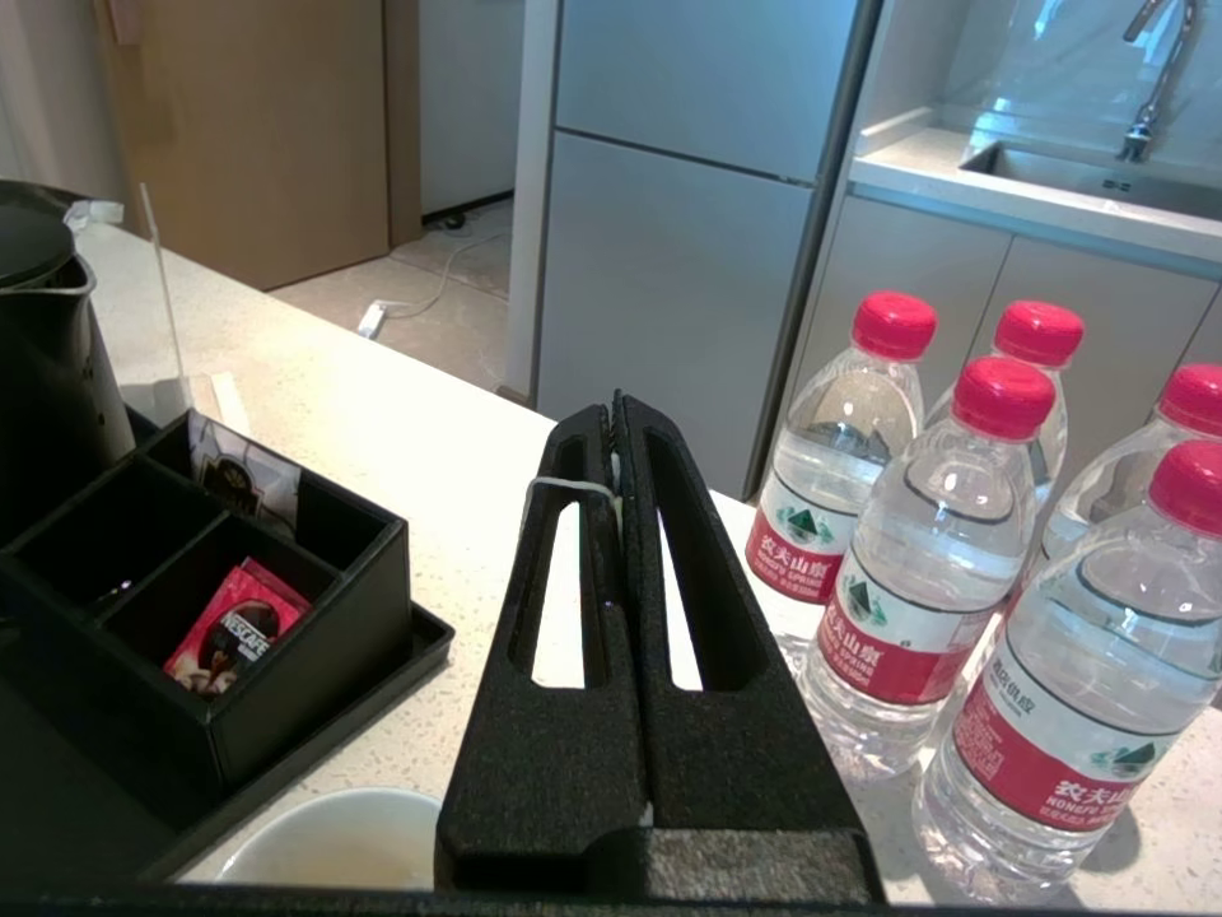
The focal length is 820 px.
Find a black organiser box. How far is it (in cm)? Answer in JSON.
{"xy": [143, 530], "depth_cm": 44.9}
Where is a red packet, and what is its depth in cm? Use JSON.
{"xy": [256, 606], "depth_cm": 38.5}
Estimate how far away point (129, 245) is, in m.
0.920
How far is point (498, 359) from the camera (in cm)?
244.1
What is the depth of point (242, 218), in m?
2.668
